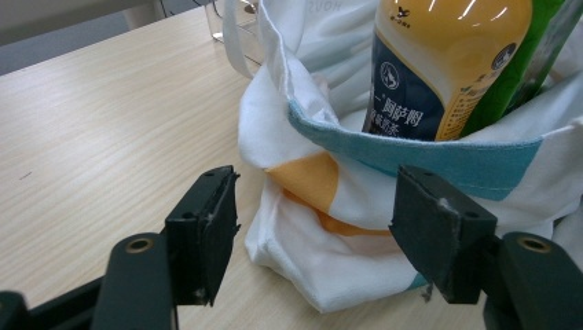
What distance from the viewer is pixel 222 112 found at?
0.28 meters

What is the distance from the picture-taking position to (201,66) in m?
0.35

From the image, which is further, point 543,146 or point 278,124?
point 278,124

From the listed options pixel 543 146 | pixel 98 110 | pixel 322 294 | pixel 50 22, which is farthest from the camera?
pixel 50 22

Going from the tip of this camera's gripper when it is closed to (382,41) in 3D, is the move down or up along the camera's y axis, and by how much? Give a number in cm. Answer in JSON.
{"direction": "up", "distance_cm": 6.1}

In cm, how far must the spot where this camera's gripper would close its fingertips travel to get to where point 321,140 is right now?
2.1

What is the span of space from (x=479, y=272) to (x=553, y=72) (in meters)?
0.25

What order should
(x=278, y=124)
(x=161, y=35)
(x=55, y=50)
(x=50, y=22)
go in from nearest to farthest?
(x=278, y=124), (x=161, y=35), (x=50, y=22), (x=55, y=50)

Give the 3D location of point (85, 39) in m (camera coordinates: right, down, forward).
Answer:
(-1.115, -0.685, 1.606)

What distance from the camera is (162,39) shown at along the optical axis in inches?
15.79

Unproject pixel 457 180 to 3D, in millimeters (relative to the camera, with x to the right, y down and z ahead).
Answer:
(62, 6, 111)

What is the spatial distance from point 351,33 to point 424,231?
0.841 feet

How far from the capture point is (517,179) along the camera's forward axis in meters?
0.11

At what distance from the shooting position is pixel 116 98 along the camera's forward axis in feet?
1.01

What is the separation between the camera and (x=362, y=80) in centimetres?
29.2

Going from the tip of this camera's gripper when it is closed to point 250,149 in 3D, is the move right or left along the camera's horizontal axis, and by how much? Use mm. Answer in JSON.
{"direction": "left", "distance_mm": 32}

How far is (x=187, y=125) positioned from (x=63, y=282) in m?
0.15

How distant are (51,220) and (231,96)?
18.0cm

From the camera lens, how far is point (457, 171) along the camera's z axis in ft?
0.37

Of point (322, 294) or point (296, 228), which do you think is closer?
point (322, 294)

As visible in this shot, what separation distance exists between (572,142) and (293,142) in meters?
0.12

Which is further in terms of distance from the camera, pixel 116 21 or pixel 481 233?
pixel 116 21

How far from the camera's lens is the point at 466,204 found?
0.07 m

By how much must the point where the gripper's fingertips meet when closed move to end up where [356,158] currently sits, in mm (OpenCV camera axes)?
(20, -10, 20)

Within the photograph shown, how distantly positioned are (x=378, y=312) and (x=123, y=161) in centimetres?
22.0

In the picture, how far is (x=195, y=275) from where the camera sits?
72 millimetres

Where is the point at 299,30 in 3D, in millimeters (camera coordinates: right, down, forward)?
(6, -109, 241)
